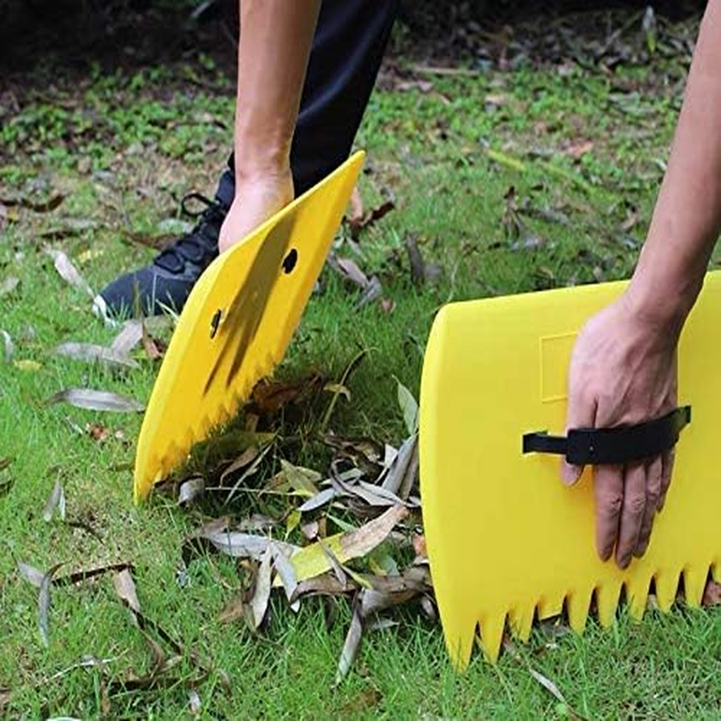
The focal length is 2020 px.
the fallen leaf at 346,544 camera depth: 1.46 m
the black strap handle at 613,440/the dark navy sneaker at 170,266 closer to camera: The black strap handle
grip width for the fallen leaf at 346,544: 0.02 m
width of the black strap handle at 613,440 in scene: 0.02 m
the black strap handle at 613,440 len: 0.11 m
